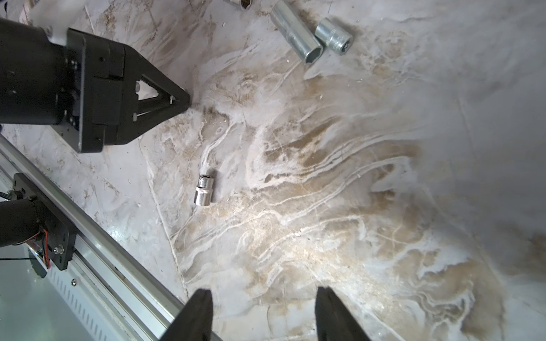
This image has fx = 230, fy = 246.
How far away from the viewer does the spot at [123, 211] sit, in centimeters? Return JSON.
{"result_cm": 29.0}
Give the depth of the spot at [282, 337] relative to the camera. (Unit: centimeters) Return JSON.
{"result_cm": 20.3}
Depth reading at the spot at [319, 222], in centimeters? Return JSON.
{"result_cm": 18.5}
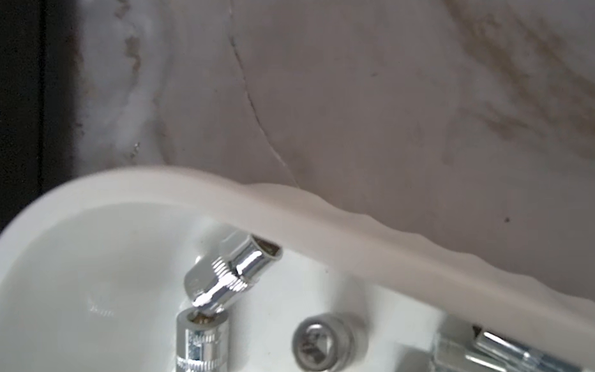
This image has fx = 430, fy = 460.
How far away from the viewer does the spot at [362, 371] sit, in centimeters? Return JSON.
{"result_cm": 13.6}
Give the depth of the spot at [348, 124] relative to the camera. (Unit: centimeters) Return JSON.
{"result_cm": 13.1}
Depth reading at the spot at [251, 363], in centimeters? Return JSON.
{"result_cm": 14.9}
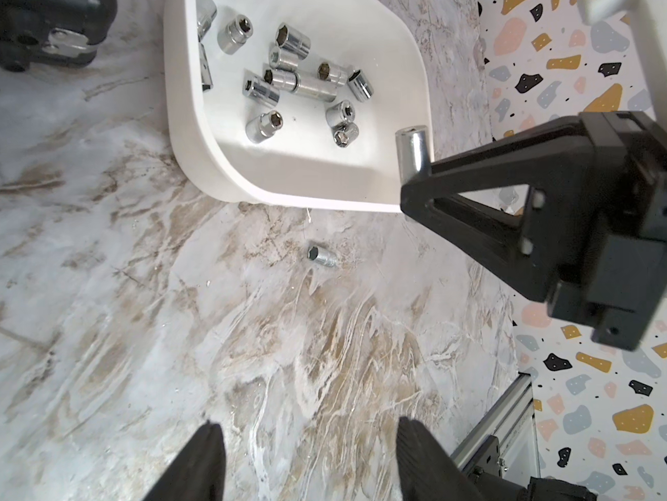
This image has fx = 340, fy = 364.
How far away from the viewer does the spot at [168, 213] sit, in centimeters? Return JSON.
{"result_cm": 21.3}
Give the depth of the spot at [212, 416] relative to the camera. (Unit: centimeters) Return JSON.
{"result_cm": 22.8}
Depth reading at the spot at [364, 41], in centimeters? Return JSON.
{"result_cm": 31.8}
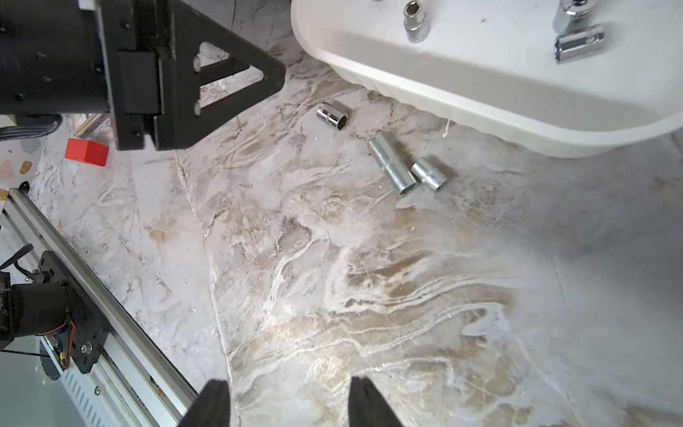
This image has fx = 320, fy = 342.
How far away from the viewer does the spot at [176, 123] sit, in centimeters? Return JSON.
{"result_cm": 15.4}
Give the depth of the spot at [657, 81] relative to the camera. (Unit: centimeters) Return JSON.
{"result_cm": 21.8}
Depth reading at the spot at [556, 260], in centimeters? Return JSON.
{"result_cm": 22.6}
